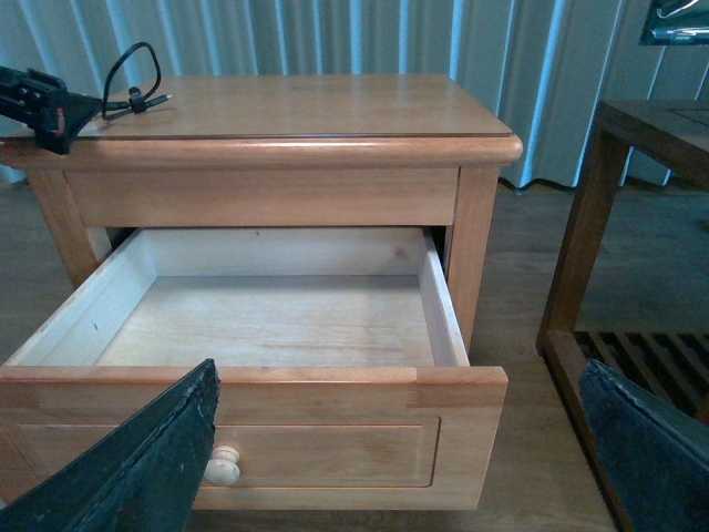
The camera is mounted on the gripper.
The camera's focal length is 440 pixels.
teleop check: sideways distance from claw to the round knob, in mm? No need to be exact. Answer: My estimate is 95 millimeters to the left.
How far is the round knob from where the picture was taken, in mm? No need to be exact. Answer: Roughly 287 millimeters from the viewpoint.
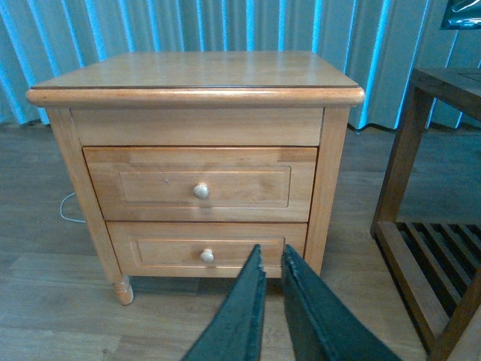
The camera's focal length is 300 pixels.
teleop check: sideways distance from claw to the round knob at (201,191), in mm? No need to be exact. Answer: My estimate is 74 millimeters to the left.
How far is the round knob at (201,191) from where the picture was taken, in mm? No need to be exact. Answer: Roughly 486 millimeters from the viewpoint.
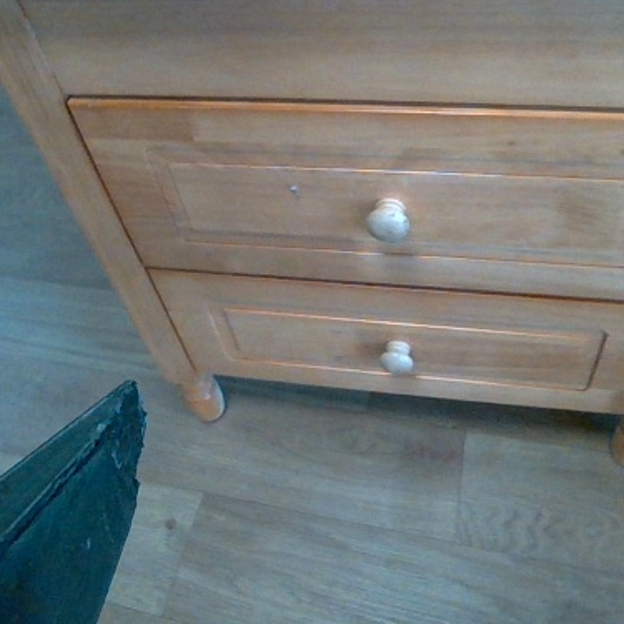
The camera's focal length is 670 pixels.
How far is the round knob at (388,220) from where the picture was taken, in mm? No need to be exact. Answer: Roughly 377 millimeters from the viewpoint.
